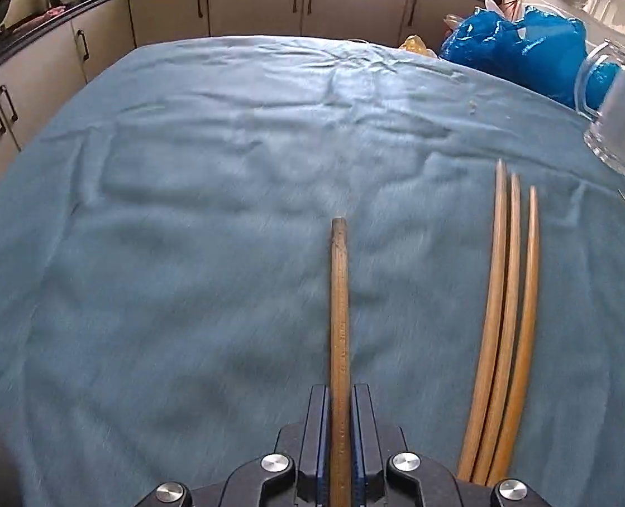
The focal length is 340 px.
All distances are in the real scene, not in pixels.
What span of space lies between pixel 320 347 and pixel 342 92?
0.228 meters

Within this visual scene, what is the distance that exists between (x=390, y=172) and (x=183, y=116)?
0.165 m

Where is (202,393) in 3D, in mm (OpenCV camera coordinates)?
(-44, 53, 122)

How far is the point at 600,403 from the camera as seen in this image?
12.0cm

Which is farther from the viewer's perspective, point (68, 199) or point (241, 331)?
point (68, 199)

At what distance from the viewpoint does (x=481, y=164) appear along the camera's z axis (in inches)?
8.98

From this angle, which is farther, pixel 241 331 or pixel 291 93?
pixel 291 93

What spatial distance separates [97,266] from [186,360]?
7.7 cm

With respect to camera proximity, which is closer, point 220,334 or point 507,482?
point 507,482

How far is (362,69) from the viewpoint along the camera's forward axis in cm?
31.5

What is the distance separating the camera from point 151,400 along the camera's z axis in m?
0.118

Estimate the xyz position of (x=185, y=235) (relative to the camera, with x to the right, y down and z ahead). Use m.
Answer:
(-0.066, -0.011, 0.170)

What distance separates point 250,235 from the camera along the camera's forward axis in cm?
17.1

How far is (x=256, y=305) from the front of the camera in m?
0.147

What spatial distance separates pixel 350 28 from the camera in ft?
3.610

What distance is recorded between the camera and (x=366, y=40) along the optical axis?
1134 mm

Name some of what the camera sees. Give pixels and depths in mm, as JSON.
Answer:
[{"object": "single wooden chopstick", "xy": [340, 300], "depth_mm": 147}, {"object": "blue cloth", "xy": [165, 245], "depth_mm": 165}]

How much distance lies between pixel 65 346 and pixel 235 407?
0.299 feet
